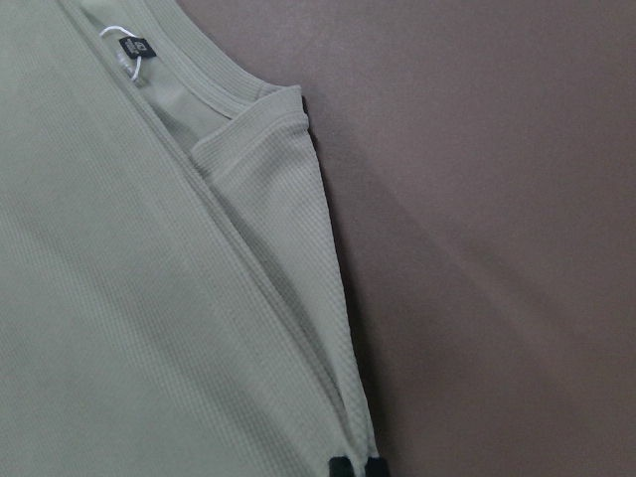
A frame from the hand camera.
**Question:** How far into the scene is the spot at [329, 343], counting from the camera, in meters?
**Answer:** Approx. 0.177 m

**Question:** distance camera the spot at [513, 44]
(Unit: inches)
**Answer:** Approx. 8.2 in

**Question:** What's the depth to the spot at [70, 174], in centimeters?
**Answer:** Approx. 25.2 cm

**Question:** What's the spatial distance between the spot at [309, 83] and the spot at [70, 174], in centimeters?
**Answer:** Approx. 14.1 cm

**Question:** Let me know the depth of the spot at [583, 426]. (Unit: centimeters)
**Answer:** Approx. 17.7 cm

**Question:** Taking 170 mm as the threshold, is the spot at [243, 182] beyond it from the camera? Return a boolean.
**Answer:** True

